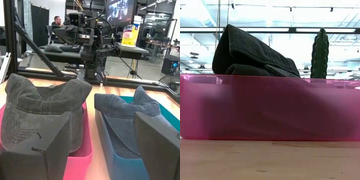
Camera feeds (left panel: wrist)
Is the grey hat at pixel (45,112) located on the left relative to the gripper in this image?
Yes.
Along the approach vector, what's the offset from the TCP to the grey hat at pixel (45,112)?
About 14.3 cm.
